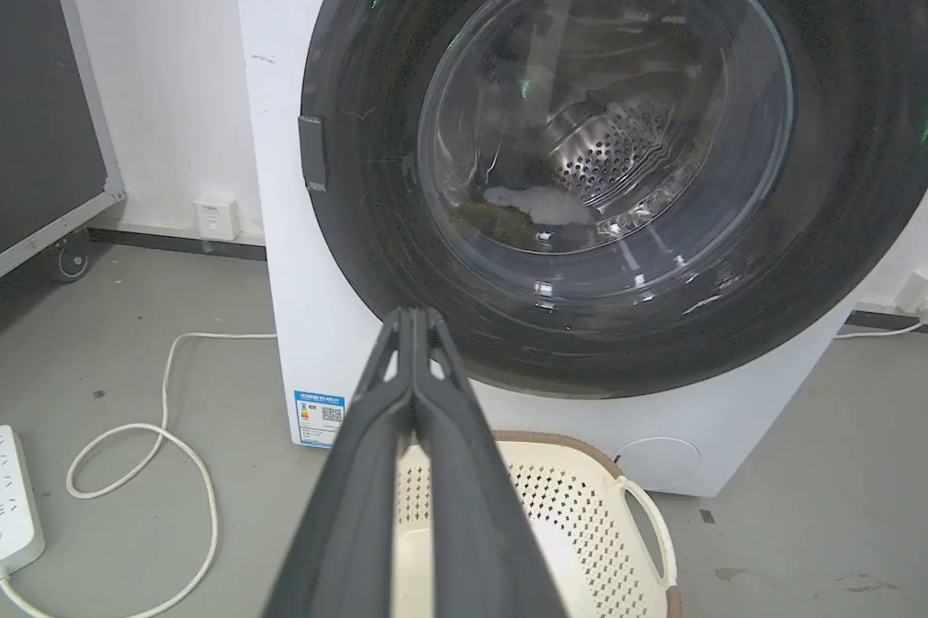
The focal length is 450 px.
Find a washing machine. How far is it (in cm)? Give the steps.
Position in the image: (604, 161)
Endpoints: (265, 235), (897, 235)
Span in pixels = 897 − 265 = 632 px
Real span ≈ 55.8 cm
Distance from the camera = focal length × real span ÷ span in pixels = 450 × 55.8 ÷ 632 = 39.7 cm
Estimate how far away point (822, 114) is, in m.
0.321
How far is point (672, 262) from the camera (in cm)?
43.9
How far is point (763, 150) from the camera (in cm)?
37.7
